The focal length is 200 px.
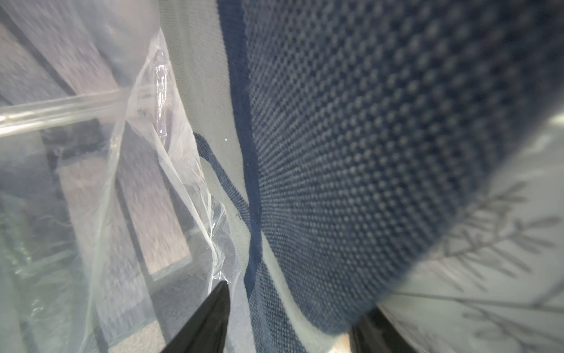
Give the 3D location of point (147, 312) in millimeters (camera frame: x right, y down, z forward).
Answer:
(-271, 249, 391)

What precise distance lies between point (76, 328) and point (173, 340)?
48.9 centimetres

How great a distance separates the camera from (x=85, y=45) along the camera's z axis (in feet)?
1.26

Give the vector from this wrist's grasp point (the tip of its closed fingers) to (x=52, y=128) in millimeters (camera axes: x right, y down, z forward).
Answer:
(-483, -145, 315)

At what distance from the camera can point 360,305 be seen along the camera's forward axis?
0.07 m

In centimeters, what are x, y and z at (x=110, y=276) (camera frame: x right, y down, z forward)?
(-34.3, 18.2, 39.0)

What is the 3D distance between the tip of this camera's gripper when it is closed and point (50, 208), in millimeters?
536

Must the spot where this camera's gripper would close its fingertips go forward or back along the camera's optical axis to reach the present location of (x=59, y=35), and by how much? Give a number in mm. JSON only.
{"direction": "forward", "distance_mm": 260}

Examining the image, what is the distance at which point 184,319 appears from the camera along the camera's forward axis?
15.94 inches

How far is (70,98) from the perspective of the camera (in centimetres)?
42.3

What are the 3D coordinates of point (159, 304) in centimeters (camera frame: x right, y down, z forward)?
(-25.4, 24.0, 40.1)

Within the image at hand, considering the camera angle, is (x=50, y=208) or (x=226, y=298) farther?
(x=50, y=208)

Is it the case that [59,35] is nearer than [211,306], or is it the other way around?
[211,306]

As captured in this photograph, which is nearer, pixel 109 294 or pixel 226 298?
pixel 226 298

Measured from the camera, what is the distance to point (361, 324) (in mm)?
73

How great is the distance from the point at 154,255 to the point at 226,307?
426mm

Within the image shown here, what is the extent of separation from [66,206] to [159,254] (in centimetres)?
19.4

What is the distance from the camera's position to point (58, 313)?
1.139 ft

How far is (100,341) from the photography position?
36.0 centimetres

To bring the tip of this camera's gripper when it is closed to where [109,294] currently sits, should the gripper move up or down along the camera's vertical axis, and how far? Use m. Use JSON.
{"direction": "down", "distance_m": 0.160}

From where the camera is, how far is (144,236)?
1.392 feet

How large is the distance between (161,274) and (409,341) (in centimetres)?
47.8

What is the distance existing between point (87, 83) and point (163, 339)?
522 millimetres

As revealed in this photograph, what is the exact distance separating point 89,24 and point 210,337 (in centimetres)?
54.7

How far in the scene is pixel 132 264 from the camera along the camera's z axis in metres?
0.41
